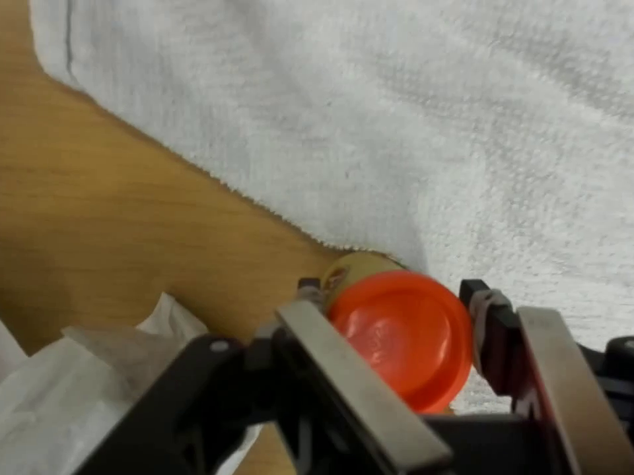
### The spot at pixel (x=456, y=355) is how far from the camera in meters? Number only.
0.16

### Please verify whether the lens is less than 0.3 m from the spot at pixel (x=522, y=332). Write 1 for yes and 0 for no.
1

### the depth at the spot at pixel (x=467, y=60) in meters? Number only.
0.21

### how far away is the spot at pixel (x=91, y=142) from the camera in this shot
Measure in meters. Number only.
0.21

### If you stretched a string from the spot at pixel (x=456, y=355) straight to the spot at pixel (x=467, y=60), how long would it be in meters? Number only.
0.13

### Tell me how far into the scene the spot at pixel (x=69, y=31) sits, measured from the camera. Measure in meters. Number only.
0.20

